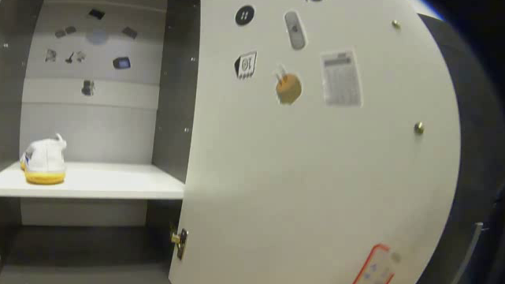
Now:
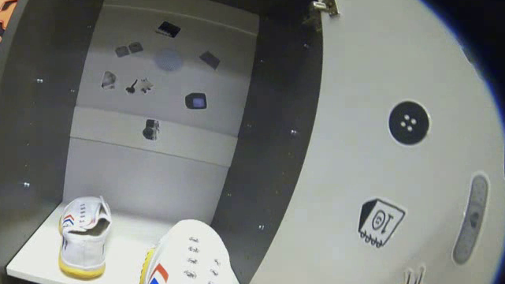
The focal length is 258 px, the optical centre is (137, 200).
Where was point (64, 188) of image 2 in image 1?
[19, 146]
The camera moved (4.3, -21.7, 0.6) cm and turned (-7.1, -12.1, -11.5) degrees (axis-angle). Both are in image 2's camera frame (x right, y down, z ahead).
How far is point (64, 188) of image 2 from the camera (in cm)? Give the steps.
In image 1: (19, 146)
Lens distortion: too large to triangulate
Estimated depth ≈ 56.4 cm
